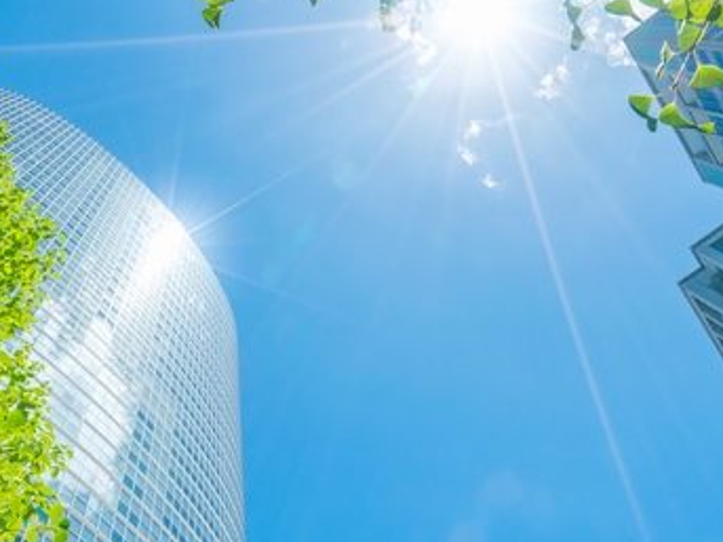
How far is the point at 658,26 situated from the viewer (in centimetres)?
7260

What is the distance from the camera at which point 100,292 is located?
181 feet

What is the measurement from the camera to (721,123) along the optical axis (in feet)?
220

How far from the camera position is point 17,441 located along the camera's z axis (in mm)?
4643

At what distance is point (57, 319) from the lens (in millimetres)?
45869

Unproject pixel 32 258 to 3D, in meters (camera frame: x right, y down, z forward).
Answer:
(-4.01, -0.15, 7.01)

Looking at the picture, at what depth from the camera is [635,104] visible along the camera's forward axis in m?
2.63

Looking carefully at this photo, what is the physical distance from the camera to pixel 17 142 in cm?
6175

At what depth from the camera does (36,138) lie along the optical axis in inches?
2658

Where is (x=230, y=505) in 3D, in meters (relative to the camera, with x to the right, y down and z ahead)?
(-14.42, 25.16, 64.30)

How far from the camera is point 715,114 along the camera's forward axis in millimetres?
65327
